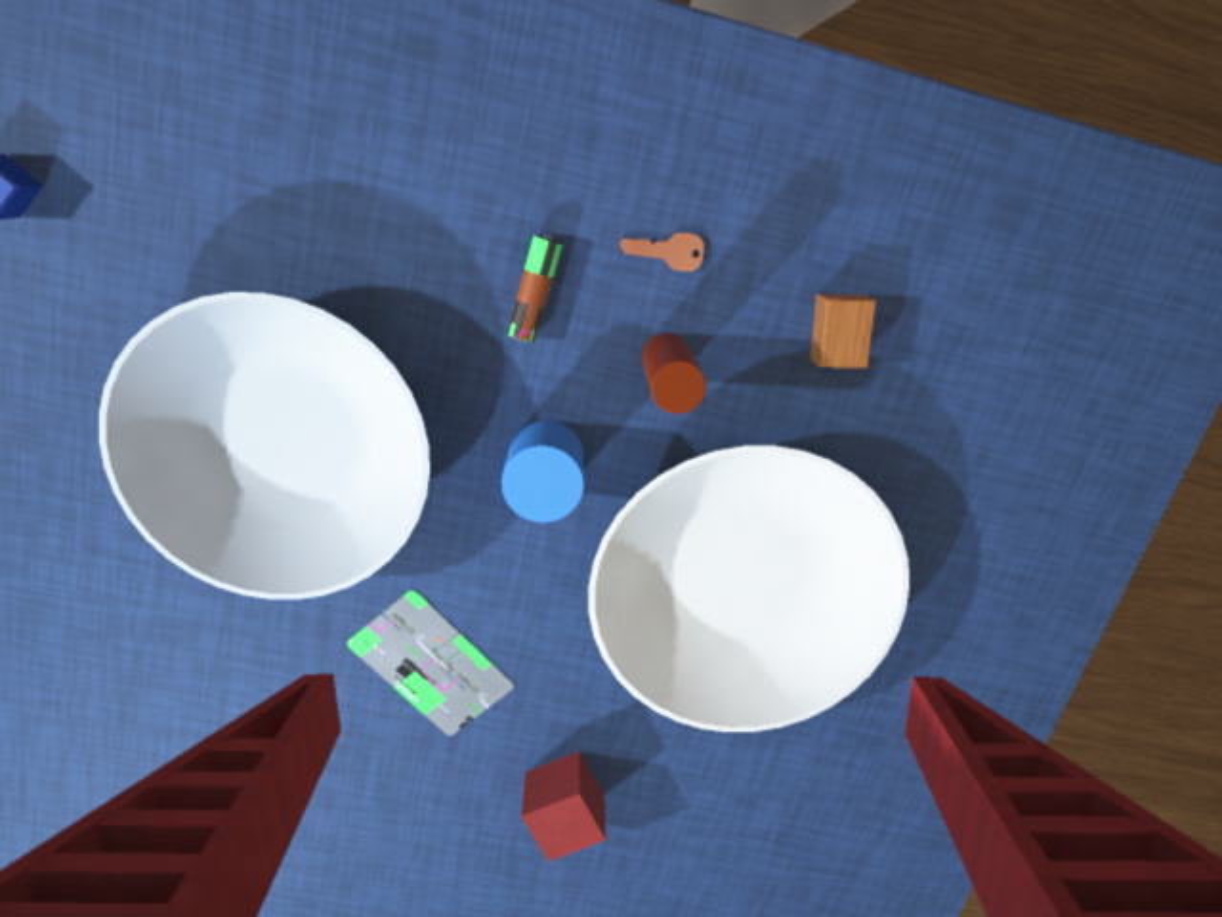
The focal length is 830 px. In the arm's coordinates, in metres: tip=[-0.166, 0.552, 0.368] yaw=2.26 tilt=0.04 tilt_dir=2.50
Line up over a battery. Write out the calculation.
Battery: at (535, 287)
Going straight down, the gripper lands at: (595, 301)
Offset right in the image ≈ -0.029 m
Offset up in the image ≈ 0.010 m
Image right, in the arm's axes = (cos(yaw), sin(yaw)) = (cos(2.26), sin(2.26)) = (-0.636, 0.772)
Image up, in the arm's axes = (-sin(yaw), cos(yaw)) = (-0.772, -0.636)
Move = offset right × image right + offset up × image up = -0.029 × (-0.636, 0.772) + 0.010 × (-0.772, -0.636) = (0.011, -0.029) m
Target = tip + move = (-0.166, 0.552) + (0.011, -0.029) = (-0.155, 0.523) m
Distance to move = √(0.011² + (-0.029)²) = 0.031 m
Lined up before the move (within 0.02 m)? 0.031 ≥ 0.02, so no
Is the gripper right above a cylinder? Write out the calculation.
Cylinder: at (673, 373)
Going straight down, the gripper lands at: (595, 301)
Offset right in the image ≈ 0.033 m
Offset up in the image ≈ -0.022 m
Image right, in the arm's axes = (cos(yaw), sin(yaw)) = (cos(2.26), sin(2.26)) = (-0.636, 0.772)
Image up, in the arm's axes = (-sin(yaw), cos(yaw)) = (-0.772, -0.636)
Move = offset right × image right + offset up × image up = 0.033 × (-0.636, 0.772) + (-0.022) × (-0.772, -0.636) = (-0.004, 0.039) m
Target = tip + move = (-0.166, 0.552) + (-0.004, 0.039) = (-0.170, 0.591) m
Distance to move = √((-0.004)² + 0.039²) = 0.039 m
Lined up (within 0.02 m)? 0.039 ≥ 0.02, so no
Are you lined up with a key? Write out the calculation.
Key: at (669, 251)
Going straight down, the gripper lands at: (595, 301)
Offset right in the image ≈ 0.036 m
Offset up in the image ≈ 0.025 m
Image right, in the arm's axes = (cos(yaw), sin(yaw)) = (cos(2.26), sin(2.26)) = (-0.636, 0.772)
Image up, in the arm's axes = (-sin(yaw), cos(yaw)) = (-0.772, -0.636)
Move = offset right × image right + offset up × image up = 0.036 × (-0.636, 0.772) + 0.025 × (-0.772, -0.636) = (-0.042, 0.012) m
Target = tip + move = (-0.166, 0.552) + (-0.042, 0.012) = (-0.208, 0.564) m
Distance to move = √((-0.042)² + 0.012²) = 0.044 m
Lined up (within 0.02 m)? 0.044 ≥ 0.02, so no
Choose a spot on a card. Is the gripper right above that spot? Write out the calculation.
Card: at (430, 663)
Going straight down, the gripper lands at: (595, 301)
Offset right in the image ≈ -0.099 m
Offset up in the image ≈ -0.208 m
Image right, in the arm's axes = (cos(yaw), sin(yaw)) = (cos(2.26), sin(2.26)) = (-0.636, 0.772)
Image up, in the arm's axes = (-sin(yaw), cos(yaw)) = (-0.772, -0.636)
Move = offset right × image right + offset up × image up = -0.099 × (-0.636, 0.772) + (-0.208) × (-0.772, -0.636) = (0.224, 0.056) m
Target = tip + move = (-0.166, 0.552) + (0.224, 0.056) = (0.058, 0.608) m
Distance to move = √(0.224² + 0.056²) = 0.231 m
Lined up (within 0.02 m)? 0.231 ≥ 0.02, so no
